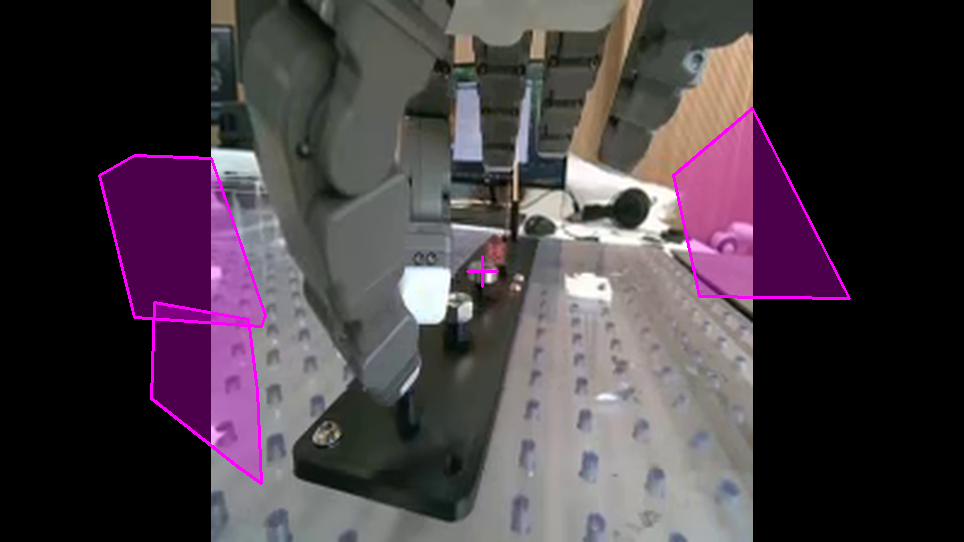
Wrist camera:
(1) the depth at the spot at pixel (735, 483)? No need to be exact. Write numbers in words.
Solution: thirteen centimetres
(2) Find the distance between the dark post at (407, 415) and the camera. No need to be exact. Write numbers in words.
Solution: fourteen centimetres
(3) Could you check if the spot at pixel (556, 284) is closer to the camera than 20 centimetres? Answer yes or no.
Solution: no
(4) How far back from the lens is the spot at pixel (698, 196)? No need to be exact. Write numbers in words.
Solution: two hundred forty-three centimetres
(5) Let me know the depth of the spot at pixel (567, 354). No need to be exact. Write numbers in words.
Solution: twenty-one centimetres
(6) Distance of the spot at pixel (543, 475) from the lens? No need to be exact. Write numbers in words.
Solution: thirteen centimetres
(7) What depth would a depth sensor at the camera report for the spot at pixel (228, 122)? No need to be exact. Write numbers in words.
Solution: one hundred thirty-four centimetres
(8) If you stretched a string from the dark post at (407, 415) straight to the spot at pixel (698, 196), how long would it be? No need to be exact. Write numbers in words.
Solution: two hundred eighty-three centimetres
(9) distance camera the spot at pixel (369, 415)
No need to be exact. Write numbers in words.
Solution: fourteen centimetres
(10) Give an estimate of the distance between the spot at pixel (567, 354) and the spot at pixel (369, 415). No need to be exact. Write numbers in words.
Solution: twelve centimetres
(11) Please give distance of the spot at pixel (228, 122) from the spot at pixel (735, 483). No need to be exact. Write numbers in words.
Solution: one hundred seventy-five centimetres
